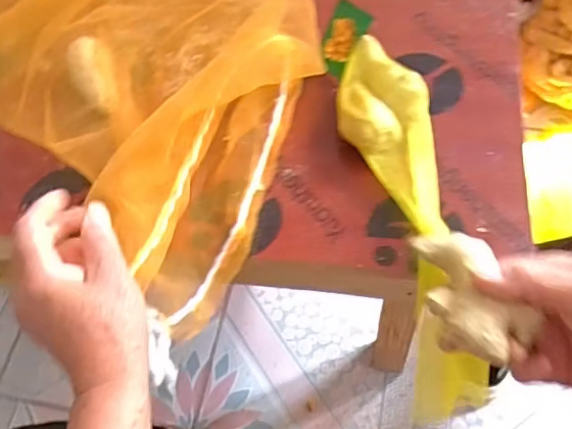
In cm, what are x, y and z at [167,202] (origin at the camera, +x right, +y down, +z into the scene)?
(-8.5, -0.8, 42.4)

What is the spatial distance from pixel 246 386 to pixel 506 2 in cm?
60.7

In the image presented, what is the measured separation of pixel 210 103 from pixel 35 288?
0.197 metres

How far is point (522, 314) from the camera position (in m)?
0.306

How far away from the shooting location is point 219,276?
42.7 cm

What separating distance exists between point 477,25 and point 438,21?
3.5cm

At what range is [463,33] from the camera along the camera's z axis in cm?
53.3

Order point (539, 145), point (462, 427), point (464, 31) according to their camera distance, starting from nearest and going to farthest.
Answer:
point (464, 31), point (462, 427), point (539, 145)

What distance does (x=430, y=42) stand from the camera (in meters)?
0.520

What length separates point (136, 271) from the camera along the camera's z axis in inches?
15.31

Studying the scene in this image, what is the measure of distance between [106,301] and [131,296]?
16 millimetres

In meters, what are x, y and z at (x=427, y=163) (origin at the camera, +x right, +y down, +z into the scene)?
(0.103, -0.037, 0.424)

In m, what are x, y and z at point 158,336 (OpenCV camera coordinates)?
(-0.087, 0.083, 0.404)

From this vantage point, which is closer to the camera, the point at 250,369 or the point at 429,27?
the point at 429,27

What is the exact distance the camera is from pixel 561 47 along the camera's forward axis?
97.8 cm

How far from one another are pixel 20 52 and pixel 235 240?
11.45 inches

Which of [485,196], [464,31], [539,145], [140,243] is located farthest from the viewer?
[539,145]

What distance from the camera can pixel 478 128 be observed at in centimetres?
47.2

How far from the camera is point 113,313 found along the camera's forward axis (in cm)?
35.1

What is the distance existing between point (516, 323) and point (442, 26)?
0.329 metres

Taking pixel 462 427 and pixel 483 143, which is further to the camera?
pixel 462 427

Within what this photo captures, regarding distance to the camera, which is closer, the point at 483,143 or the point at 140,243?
the point at 140,243

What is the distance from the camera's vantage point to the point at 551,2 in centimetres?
101.9
